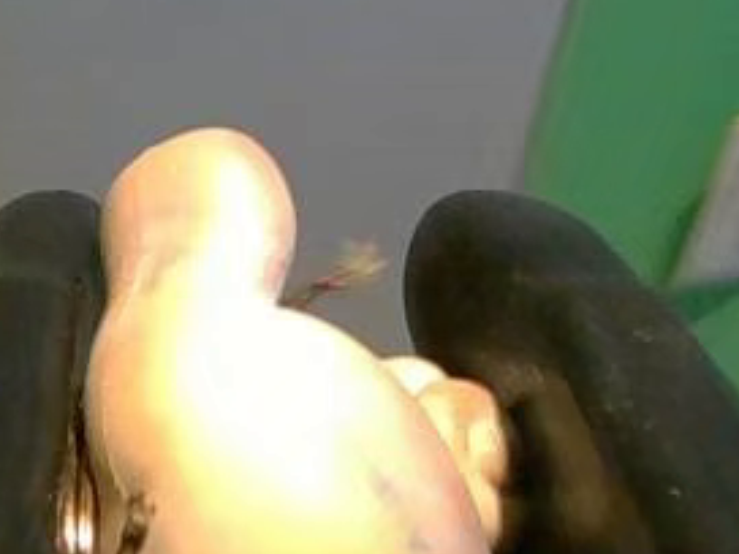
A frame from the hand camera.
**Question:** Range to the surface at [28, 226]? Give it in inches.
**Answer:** 3.3 inches

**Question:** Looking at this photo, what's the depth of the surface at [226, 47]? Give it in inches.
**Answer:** 17.6 inches

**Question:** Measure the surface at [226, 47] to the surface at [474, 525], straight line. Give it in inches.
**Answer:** 15.7 inches

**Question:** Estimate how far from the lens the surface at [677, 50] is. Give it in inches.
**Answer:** 18.3 inches

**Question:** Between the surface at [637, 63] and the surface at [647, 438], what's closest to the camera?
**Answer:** The surface at [647, 438]

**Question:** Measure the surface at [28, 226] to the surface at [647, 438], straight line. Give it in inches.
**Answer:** 1.9 inches

